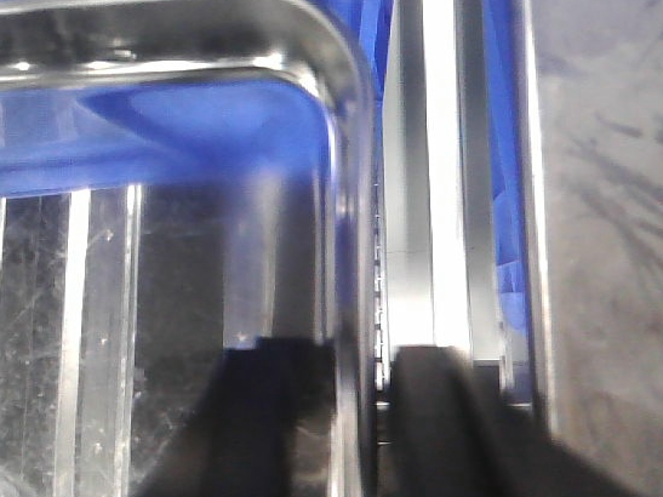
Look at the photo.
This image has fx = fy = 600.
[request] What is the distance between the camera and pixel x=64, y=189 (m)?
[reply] 0.148m.
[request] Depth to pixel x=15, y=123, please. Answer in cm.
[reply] 14.4cm.
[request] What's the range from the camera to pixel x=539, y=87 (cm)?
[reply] 10.6cm.
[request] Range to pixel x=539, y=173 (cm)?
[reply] 10.7cm.
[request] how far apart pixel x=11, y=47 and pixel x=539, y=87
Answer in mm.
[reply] 113mm.
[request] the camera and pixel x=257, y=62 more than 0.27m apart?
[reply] No.
